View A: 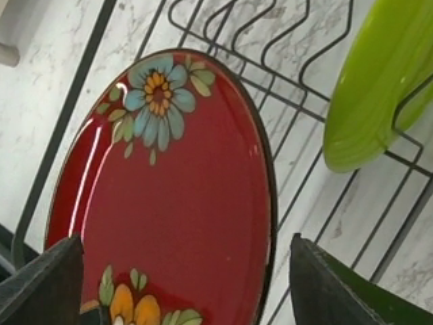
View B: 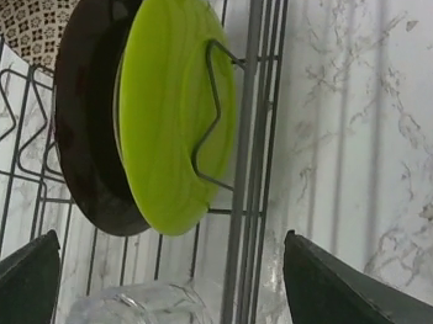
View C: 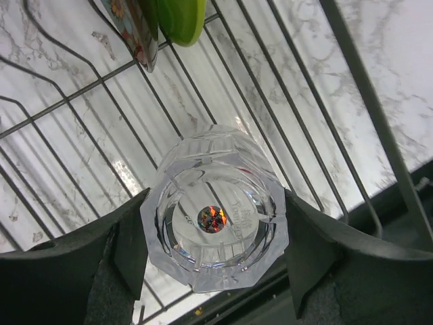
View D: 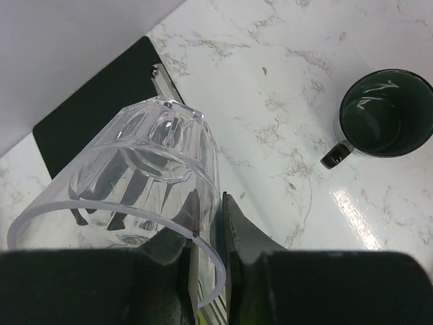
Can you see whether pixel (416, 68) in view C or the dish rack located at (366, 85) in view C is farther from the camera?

Pixel (416, 68) in view C is deeper.

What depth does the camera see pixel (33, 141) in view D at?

52.8 cm or so.

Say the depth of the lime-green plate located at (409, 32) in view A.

I'd say 24.2 cm.

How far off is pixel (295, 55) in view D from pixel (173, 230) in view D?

Estimated: 36.0 cm.

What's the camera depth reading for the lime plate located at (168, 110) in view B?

24.1 cm, roughly.

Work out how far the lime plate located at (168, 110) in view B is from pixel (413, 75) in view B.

Estimated: 16.7 cm.

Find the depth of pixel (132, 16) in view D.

That's 40.6 cm.

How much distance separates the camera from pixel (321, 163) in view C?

Its depth is about 25.8 cm.

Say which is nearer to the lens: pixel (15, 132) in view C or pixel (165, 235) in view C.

pixel (165, 235) in view C

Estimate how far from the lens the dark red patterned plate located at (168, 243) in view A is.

Roughly 21.8 cm.

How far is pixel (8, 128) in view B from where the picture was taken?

48.1 cm, roughly.

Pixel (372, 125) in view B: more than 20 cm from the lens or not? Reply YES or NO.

YES

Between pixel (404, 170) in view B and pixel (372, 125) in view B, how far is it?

That's roughly 3.6 cm.

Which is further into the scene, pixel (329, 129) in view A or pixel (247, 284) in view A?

The farther one is pixel (329, 129) in view A.

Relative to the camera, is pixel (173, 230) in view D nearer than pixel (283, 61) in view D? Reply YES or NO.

YES

